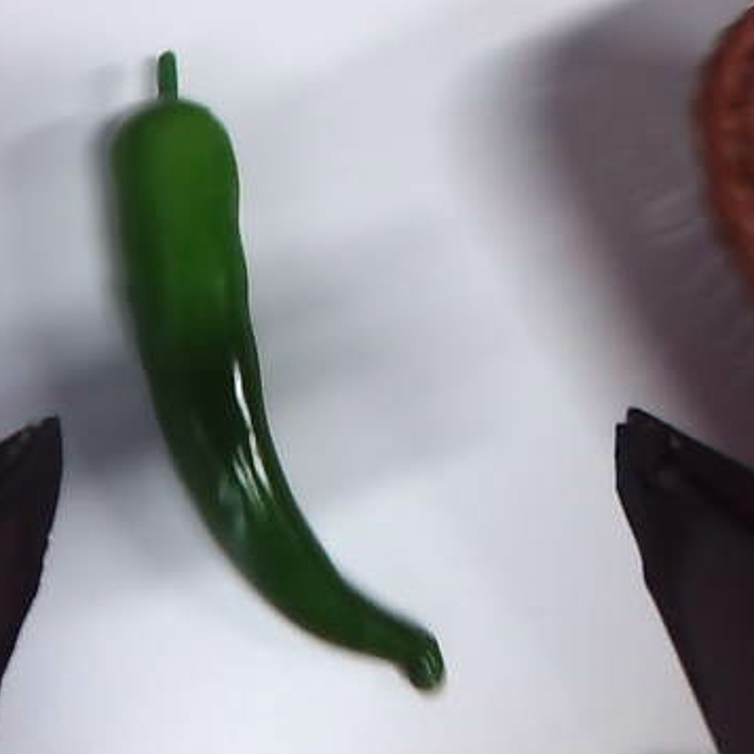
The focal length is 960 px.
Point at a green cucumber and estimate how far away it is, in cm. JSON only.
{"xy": [222, 381], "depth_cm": 23.5}
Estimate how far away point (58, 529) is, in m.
0.236
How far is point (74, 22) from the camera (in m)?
0.276
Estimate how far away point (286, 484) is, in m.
0.242
